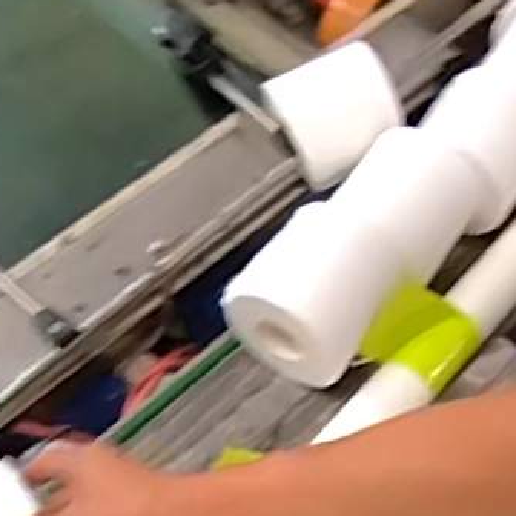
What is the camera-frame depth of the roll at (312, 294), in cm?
67.3
